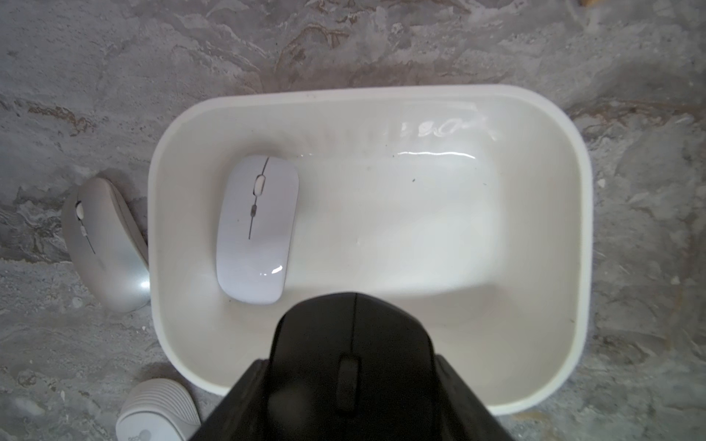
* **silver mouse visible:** YES
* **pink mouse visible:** NO
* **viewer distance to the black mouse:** 3.2 inches
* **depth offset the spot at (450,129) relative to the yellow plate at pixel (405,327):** not in frame
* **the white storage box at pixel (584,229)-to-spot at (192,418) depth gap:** 3.5 inches
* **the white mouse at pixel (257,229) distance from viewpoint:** 7.0 inches
